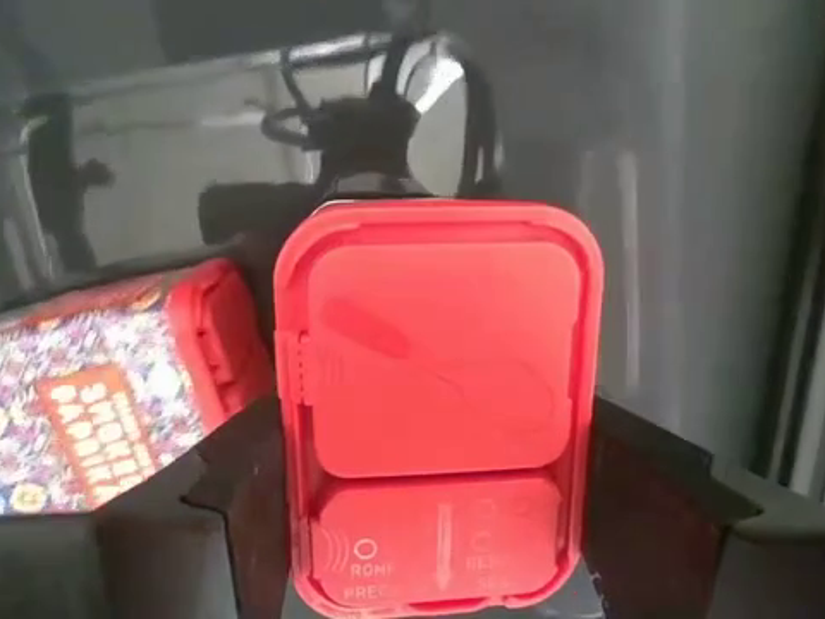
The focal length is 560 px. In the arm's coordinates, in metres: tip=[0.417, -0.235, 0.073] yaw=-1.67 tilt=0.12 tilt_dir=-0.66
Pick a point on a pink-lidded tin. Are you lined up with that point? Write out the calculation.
Pink-lidded tin: at (31, 413)
Spot straight below the gripper: (439, 406)
Offset right in the picture ≈ -0.091 m
Offset up in the picture ≈ -0.009 m
Picture right, in the arm's axes = (cos(yaw), sin(yaw)) = (cos(-1.67), sin(-1.67)) = (-0.099, -0.995)
Picture up, in the arm's axes = (-sin(yaw), cos(yaw)) = (0.995, -0.099)
Move = offset right · picture right + offset up · picture up = -0.091 · (-0.099, -0.995) + (-0.009) · (0.995, -0.099) = (0.000, 0.091) m
New position = tip + move = (0.417, -0.235) + (0.000, 0.091) = (0.417, -0.144) m
Length of the move = √(0.000² + 0.091²) = 0.091 m
Lined up (within 0.02 m)? 0.091 ≥ 0.02, so no
